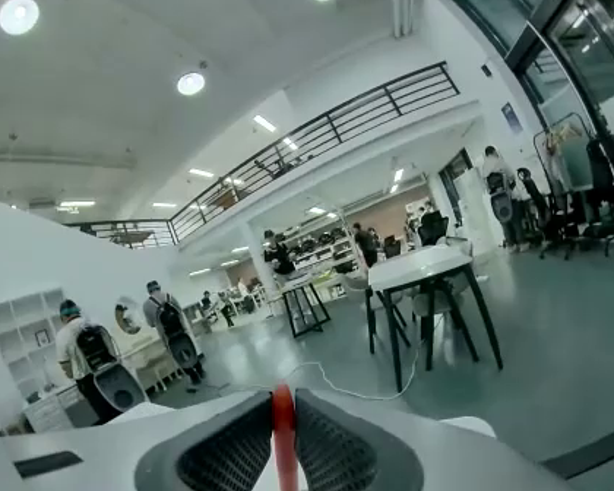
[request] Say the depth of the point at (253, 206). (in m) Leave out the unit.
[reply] 4.9
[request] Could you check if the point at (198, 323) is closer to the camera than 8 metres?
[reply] Yep
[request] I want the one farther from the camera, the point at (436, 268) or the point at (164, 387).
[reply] point at (164, 387)
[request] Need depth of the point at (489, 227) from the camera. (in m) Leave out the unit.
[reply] 3.5
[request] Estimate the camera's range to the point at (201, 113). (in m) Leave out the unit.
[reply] 4.3
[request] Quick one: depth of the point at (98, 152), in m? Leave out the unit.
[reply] 3.8
